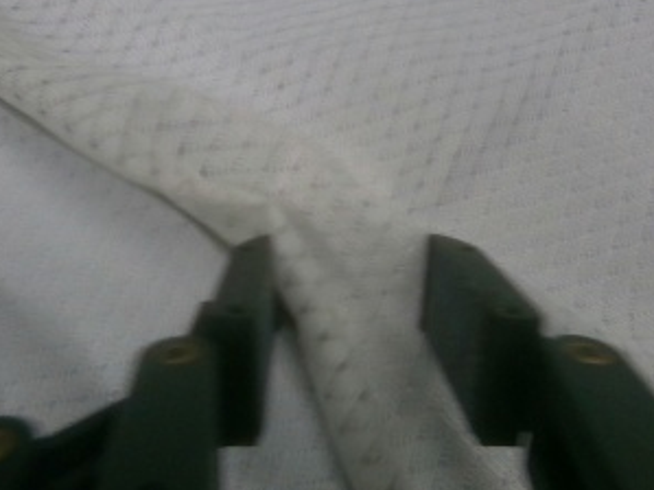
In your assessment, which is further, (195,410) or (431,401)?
(431,401)

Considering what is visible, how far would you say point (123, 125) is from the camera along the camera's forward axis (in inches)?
5.36

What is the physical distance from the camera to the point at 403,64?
0.511 feet

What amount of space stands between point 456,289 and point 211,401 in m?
0.05

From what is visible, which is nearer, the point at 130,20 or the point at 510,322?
the point at 510,322

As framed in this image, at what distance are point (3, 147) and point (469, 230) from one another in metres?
0.14

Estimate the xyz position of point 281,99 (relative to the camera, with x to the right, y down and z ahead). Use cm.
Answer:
(-1.5, -4.6, 15.0)

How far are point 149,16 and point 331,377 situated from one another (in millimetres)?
133

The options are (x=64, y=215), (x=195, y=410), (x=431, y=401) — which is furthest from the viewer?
(x=64, y=215)

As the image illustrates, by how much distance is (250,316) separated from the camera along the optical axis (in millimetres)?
77

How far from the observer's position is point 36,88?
13.9cm

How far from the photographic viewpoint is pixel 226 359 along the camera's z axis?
0.250 feet

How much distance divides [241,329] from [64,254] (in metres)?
0.08

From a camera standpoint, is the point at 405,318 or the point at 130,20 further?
the point at 130,20

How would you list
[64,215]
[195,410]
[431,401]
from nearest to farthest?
[195,410], [431,401], [64,215]

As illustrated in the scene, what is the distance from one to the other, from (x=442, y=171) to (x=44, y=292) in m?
0.11

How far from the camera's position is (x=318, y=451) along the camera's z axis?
0.11 meters

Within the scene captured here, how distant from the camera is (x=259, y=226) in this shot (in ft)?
0.42

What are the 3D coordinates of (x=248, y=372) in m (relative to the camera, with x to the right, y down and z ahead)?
(-0.013, 0.021, 0.077)

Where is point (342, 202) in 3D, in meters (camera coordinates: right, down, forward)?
(0.004, -0.012, 0.133)

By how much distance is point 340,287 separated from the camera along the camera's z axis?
0.12 metres

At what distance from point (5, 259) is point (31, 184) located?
0.03 meters

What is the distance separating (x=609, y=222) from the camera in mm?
141
